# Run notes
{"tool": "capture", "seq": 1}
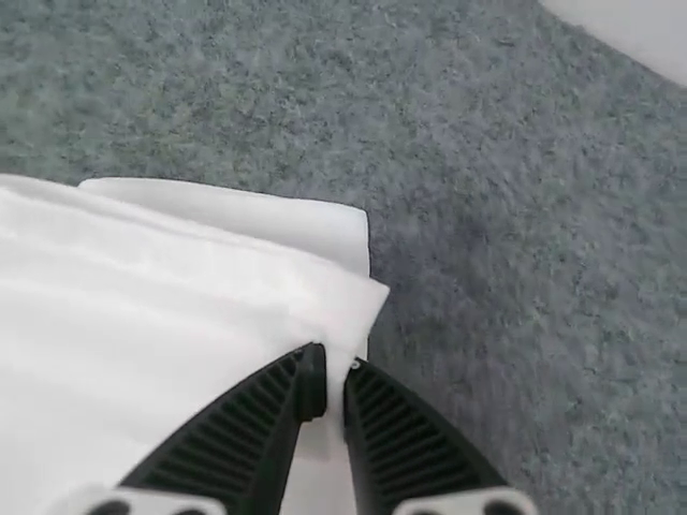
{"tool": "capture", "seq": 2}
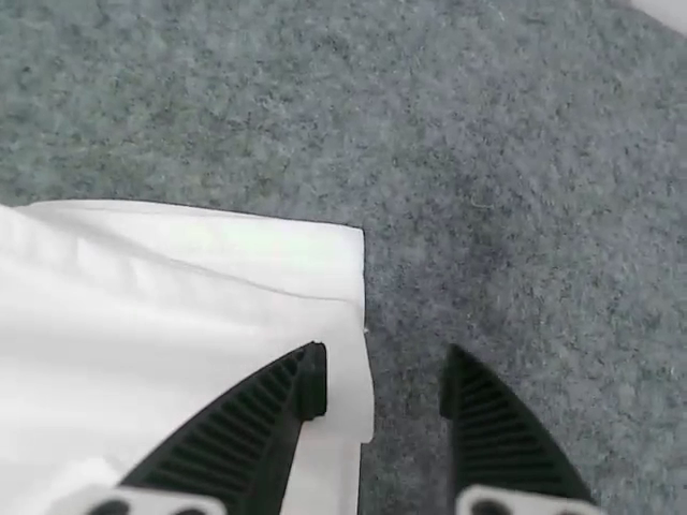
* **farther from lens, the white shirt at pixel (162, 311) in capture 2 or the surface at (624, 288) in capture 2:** surface at (624, 288) in capture 2
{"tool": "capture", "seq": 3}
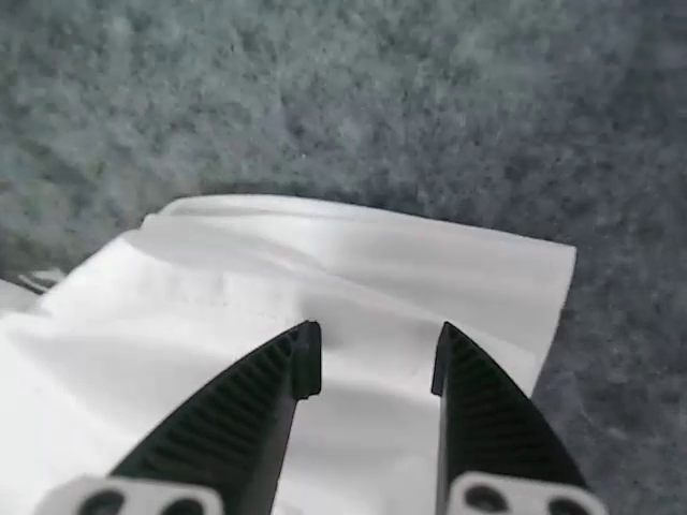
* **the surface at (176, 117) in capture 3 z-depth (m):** 0.116
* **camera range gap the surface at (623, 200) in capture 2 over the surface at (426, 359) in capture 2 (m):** 0.037
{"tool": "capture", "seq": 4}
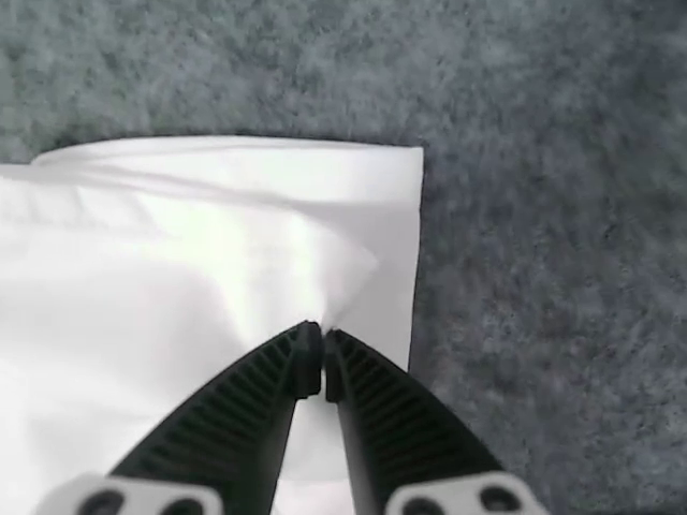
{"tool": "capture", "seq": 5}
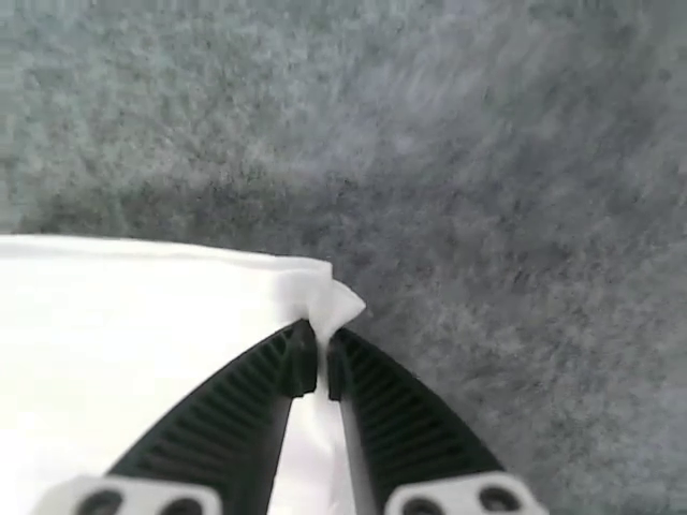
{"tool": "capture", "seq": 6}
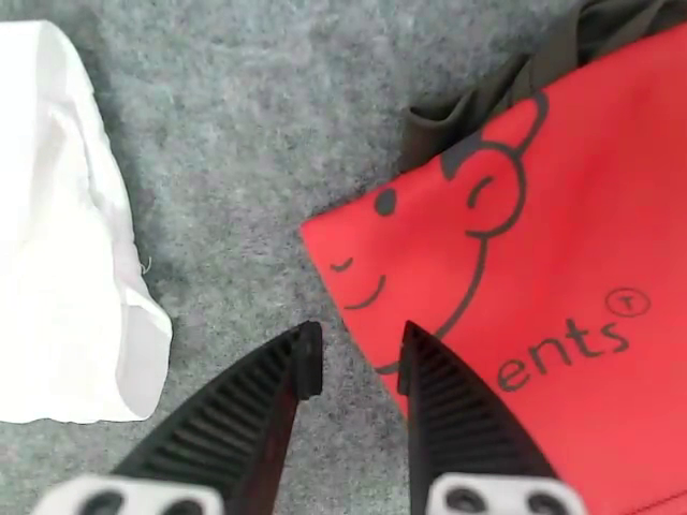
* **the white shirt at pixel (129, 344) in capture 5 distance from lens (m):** 0.151
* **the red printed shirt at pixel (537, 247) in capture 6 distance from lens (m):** 0.145
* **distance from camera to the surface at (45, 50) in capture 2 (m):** 0.152
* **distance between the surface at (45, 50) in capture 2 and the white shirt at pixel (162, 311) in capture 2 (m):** 0.091
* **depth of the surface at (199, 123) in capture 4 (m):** 0.128
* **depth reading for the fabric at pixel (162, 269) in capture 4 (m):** 0.137
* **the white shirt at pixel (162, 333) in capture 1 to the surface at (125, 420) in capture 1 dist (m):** 0.027
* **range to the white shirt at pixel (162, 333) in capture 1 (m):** 0.150
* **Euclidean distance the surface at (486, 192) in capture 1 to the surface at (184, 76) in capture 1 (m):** 0.138
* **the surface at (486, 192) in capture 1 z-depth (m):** 0.224
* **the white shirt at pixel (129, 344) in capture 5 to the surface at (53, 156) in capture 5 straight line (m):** 0.062
